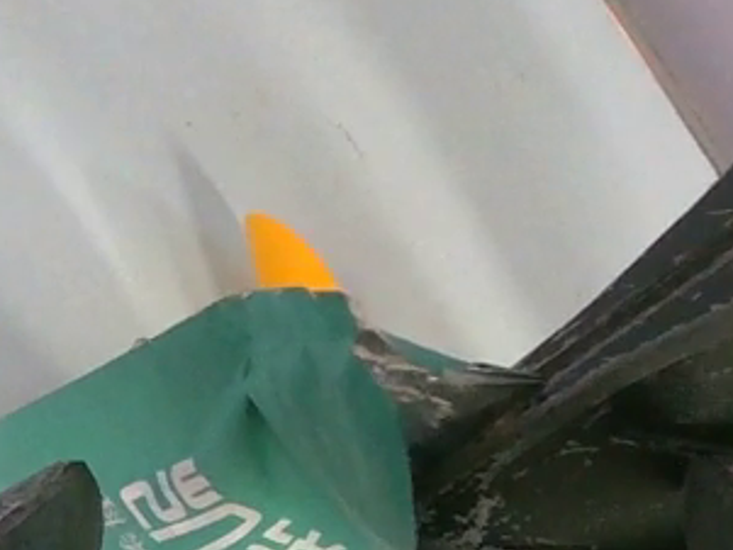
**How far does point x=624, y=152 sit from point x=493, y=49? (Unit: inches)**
4.4

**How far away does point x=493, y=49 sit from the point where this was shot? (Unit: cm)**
67.9

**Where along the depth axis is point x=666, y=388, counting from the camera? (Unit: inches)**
5.7

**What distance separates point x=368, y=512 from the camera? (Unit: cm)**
14.4

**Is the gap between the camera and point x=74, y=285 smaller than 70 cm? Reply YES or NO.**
YES

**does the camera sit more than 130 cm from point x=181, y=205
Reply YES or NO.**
NO

